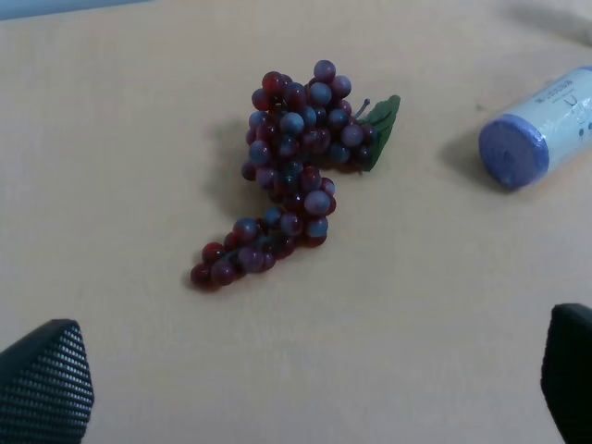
**Estimate depth: point (380, 112). Answer in inches.**
16.9 inches or so.

**Can you tell how far the grapes at (291, 177) is from the camera? Answer in inches.**
14.5 inches or so.

**Find the depth of point (564, 352). Answer in inches.**
The depth is 4.6 inches.

**Is point (93, 358) in front of point (578, 335), as seen from the camera?**
No.

**closest to cam between point (485, 166) and point (85, 329)?**
Should be point (85, 329).

**Depth to point (240, 214), please. Answer in inches.**
It's about 16.0 inches away.

**Find the distance between the grapes at (291, 177) and point (380, 112). Answer in inches.**
The distance is about 4.2 inches.

